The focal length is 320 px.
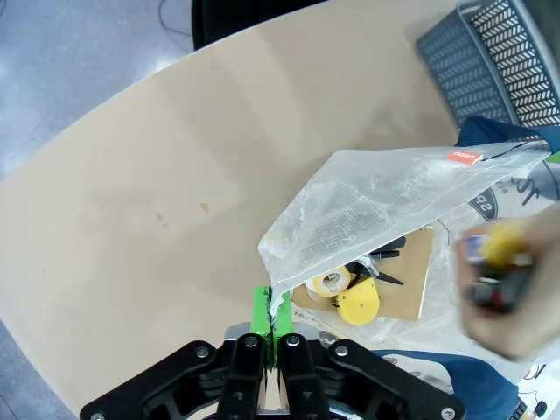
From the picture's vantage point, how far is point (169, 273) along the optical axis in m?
0.386

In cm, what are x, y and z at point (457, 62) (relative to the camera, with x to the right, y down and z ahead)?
(26.1, -21.9, 36.0)

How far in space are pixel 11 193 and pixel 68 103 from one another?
36.90 inches

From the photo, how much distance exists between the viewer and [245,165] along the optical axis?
40.4 cm

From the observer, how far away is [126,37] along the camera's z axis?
106.6cm

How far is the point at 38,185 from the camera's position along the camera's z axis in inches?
13.36

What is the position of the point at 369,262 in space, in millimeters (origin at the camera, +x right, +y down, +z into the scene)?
(119, 57, 377)

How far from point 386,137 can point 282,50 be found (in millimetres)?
193

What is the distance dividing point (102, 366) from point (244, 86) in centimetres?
42.9

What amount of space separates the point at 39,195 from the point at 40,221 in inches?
1.37

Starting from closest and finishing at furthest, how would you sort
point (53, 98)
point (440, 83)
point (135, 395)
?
point (135, 395) → point (440, 83) → point (53, 98)

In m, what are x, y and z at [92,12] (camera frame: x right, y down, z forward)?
(-0.791, -0.893, 1.020)

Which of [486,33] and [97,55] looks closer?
[486,33]

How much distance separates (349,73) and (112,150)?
33.8 cm

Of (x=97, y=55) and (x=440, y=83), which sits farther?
(x=97, y=55)

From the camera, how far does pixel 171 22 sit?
1.106 m

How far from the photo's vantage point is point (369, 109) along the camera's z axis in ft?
1.381

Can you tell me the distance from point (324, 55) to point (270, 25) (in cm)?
8.5

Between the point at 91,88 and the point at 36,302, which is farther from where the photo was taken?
the point at 91,88

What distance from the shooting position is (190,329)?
1.294 feet

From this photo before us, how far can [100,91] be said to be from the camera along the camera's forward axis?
1.058m

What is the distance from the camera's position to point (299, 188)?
0.423 m

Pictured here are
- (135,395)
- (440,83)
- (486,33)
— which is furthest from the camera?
(440,83)
